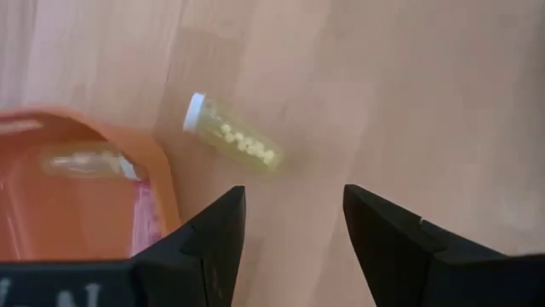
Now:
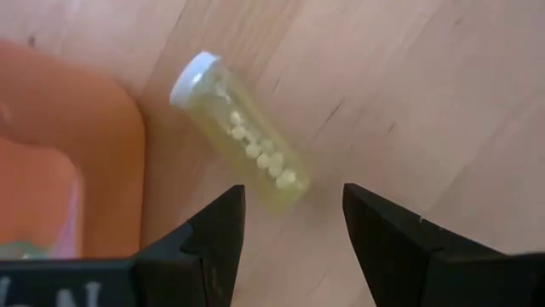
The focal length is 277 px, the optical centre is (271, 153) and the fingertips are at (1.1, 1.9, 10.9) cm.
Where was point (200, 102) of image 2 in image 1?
[201, 124]
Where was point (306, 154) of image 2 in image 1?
[274, 136]
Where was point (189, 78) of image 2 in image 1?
[190, 111]
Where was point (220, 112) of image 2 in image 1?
[214, 127]
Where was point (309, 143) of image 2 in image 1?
[276, 130]
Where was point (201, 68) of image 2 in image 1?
[198, 103]
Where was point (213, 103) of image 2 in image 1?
[208, 123]
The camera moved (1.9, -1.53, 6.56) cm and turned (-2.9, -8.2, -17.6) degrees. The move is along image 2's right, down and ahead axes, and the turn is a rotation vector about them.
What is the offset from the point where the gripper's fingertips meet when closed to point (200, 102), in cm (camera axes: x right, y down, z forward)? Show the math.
Match in image 1: (201, 124)
Lens distortion: small
Corrected for the turn = (201, 124) rotated by (2.9, 8.2, 17.6) degrees = (255, 97)
Shift in x = 255 - 200 = 55 px
Pixels from centre = 255 - 271 = -16 px
Depth = (focal length × move right - pixels from centre × move ahead) / shift = (277 × 1.9 - (-16) × 6.56) / 55 = (526.3 - (-104.96)) / 55 = 631.26 / 55 = 11.5 cm
Right of the camera = (x - centre x) × depth / focal length = (200 - 271) × 11.5 / 277 = -2.9 cm
Down from the camera = (y - centre y) × depth / focal length = (102 - 153) × 11.5 / 277 = -2.1 cm
Offset = (right, down, depth) - fingertips = (-2.9, -2.1, 11.5) - (1.1, 1.9, 10.9) = (-4.0, -4.0, 0.6) cm
If I closed now, would that point be between the fingertips? no
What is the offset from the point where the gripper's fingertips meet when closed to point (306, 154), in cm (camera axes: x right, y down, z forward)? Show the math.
Match in image 1: (274, 136)
Lens distortion: small
Corrected for the turn = (274, 136) rotated by (2.9, 8.2, 17.6) degrees = (321, 130)
Shift in y = 130 - 154 = -24 px
Pixels from centre = 130 - 153 = -23 px
Depth = (focal length × move down - pixels from centre × move ahead) / shift = (277 × (-1.53) - (-23) × 6.56) / (-24) = (-423.81 - (-150.88)) / (-24) = -272.93 / (-24) = 11.4 cm
Right of the camera = (x - centre x) × depth / focal length = (306 - 271) × 11.4 / 277 = 1.4 cm
Down from the camera = (y - centre y) × depth / focal length = (154 - 153) × 11.4 / 277 = 0.0 cm
Offset = (right, down, depth) - fingertips = (1.4, 0.0, 11.4) - (1.1, 1.9, 10.9) = (0.3, -1.9, 0.5) cm
If I closed now, would that point be between the fingertips? maybe
